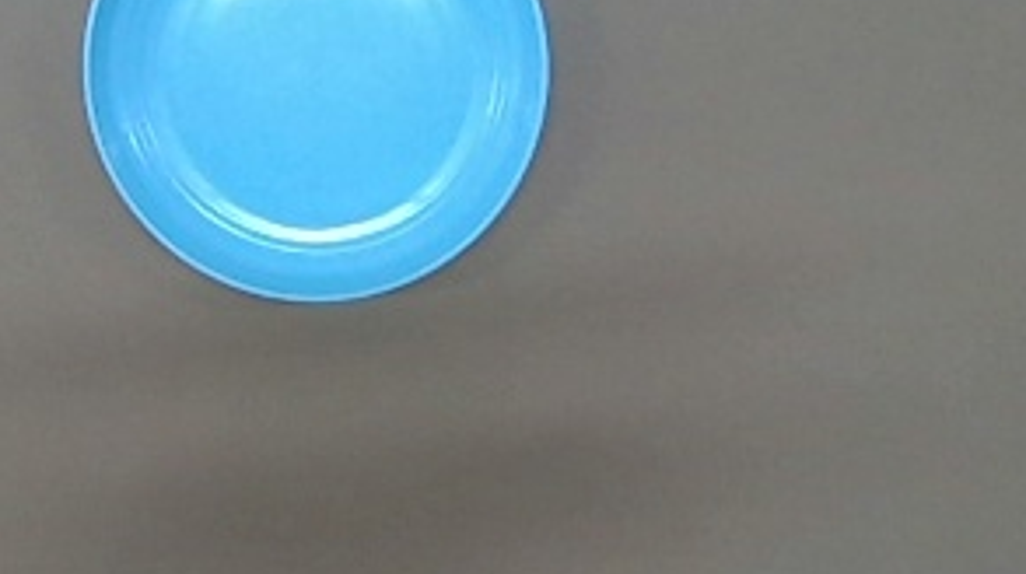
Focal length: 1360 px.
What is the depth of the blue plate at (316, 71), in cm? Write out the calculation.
True span ≈ 20.0 cm
Edges: (82, 70), (551, 70)
Span in the image = 551 - 82 = 469 px
Distance from the camera = focal length · true span / span in the image = 1360 · 20.0 / 469 = 58.0 cm
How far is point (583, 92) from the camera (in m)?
0.603
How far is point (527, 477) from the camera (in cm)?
64.2
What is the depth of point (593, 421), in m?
0.636
